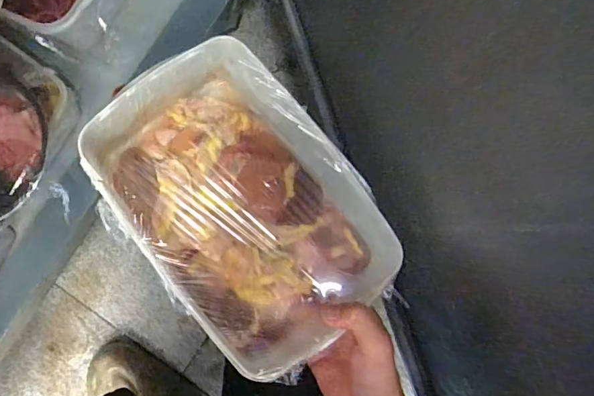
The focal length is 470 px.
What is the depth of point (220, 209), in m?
0.387
